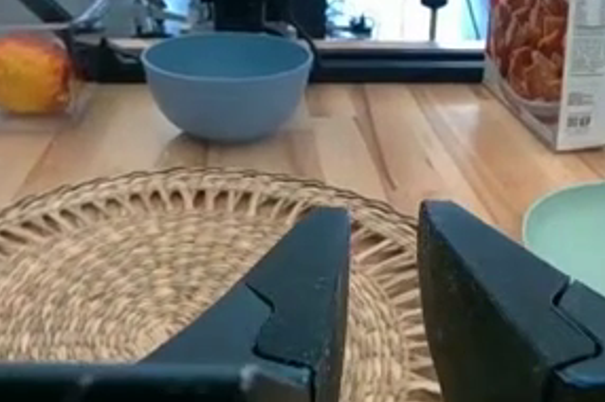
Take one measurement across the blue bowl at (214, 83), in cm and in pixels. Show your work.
Real span ≈ 13.1 cm
Opposite edges: (151, 87), (305, 87)
Apparent span = 305 - 151 = 154 px
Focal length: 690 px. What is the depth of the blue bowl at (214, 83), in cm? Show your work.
Distance from the camera = focal length · real span / apparent span = 690 · 13.1 / 154 = 58.7 cm
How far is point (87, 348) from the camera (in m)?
0.34
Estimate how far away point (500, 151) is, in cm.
59.9
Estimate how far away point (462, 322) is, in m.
0.09
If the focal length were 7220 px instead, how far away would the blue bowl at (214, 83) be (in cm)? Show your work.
Distance from the camera = focal length · real span / apparent span = 7220 · 13.1 / 154 = 614.2 cm
